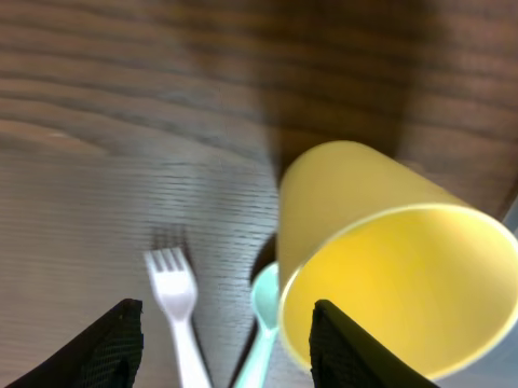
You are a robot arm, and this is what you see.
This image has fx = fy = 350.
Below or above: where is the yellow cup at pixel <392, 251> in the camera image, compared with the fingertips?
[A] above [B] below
[A]
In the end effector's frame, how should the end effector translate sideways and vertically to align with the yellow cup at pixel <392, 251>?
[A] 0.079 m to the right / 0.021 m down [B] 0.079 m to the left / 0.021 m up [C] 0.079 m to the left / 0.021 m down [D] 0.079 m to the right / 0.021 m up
[A]
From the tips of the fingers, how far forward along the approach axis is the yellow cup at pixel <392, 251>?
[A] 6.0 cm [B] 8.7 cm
[A]
